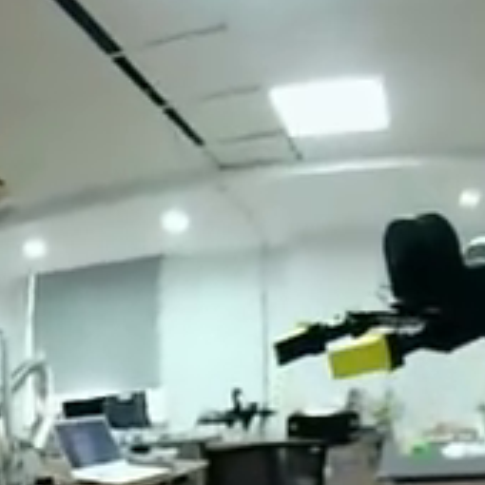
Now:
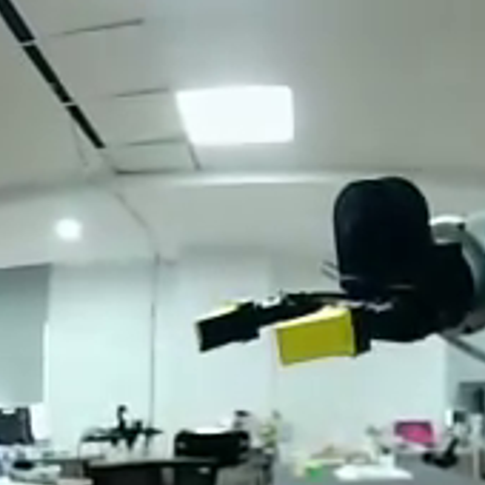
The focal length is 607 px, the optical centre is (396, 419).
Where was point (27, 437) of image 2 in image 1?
[143, 422]
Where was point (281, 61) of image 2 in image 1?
[366, 55]
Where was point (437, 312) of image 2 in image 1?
[468, 327]
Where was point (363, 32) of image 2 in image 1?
[443, 23]
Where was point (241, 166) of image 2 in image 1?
[341, 155]
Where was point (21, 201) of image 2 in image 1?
[126, 198]
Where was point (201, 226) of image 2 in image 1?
[305, 214]
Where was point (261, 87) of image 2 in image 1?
[351, 80]
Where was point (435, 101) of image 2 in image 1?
out of view
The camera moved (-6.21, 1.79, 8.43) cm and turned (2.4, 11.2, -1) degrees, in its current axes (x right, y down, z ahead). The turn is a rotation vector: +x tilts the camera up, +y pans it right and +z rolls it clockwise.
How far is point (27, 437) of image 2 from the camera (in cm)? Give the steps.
Match in image 1: (143, 422)
Lens distortion: too large to triangulate
Estimated depth ≈ 387.3 cm
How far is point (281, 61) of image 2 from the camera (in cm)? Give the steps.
Match in image 1: (366, 55)
Lens distortion: too large to triangulate
Estimated depth ≈ 210.5 cm
